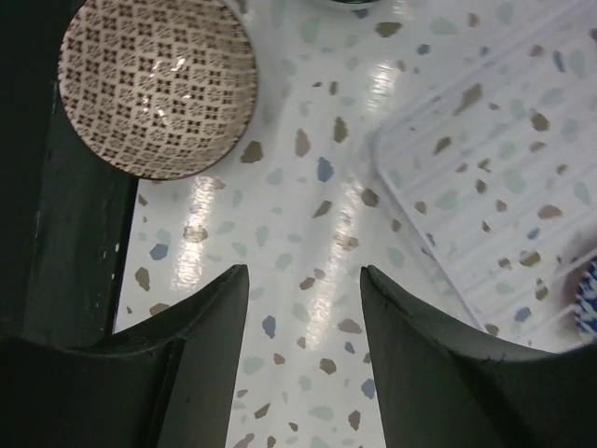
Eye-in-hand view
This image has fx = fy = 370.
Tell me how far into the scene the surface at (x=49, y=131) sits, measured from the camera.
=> 10.6 inches
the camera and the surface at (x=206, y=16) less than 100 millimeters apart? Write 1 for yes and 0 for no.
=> 0
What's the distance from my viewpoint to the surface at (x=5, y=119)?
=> 10.5 inches
